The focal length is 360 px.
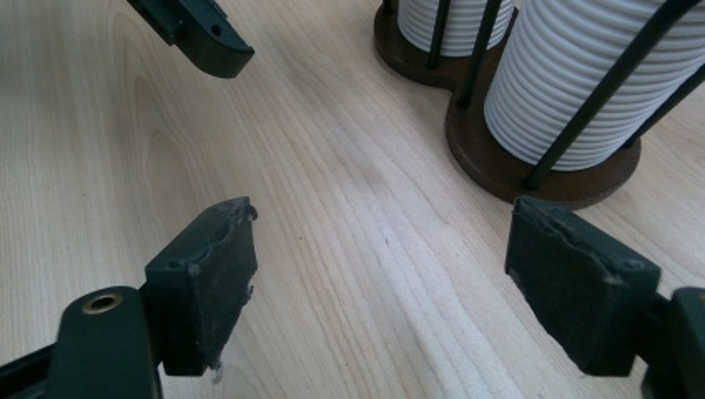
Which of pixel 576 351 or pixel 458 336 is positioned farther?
pixel 458 336

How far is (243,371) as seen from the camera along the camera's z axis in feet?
0.539

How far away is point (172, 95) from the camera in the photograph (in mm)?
254

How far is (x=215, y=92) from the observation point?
25.3 centimetres

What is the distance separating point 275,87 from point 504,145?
0.510 feet

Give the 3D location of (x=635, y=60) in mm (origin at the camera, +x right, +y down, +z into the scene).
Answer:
(90, -44, 113)

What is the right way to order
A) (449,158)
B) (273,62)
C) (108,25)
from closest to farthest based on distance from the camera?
1. (449,158)
2. (273,62)
3. (108,25)

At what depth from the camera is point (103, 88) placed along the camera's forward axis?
0.261m

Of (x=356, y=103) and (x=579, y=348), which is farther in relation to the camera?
(x=356, y=103)

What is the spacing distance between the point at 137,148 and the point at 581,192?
264 millimetres

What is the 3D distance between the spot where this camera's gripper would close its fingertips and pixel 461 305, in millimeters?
88

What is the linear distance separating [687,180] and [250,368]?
253 mm

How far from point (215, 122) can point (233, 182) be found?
51 millimetres

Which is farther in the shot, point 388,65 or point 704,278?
point 388,65

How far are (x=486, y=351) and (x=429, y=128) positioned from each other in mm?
131

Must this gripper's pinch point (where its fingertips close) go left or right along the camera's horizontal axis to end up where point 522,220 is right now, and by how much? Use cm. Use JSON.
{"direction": "right", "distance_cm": 3.4}

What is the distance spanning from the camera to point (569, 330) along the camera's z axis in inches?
2.93

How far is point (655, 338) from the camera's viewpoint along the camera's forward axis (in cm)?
6.2

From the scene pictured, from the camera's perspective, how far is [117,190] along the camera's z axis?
0.217m

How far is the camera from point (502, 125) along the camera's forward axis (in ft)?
0.643

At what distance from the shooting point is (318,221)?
200 mm

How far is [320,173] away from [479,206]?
0.093 metres

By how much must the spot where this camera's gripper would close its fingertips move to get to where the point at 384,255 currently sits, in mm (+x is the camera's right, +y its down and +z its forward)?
(8, 23, 76)

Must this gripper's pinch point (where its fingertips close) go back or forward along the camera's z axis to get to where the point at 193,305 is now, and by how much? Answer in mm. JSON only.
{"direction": "back", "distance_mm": 47}

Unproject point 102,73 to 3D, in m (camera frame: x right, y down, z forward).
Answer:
(-0.187, -0.094, 0.269)

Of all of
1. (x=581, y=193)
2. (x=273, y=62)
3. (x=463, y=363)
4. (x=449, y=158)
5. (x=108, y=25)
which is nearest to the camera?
(x=463, y=363)

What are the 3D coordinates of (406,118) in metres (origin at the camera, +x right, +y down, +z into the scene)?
(0.035, -0.052, 0.232)
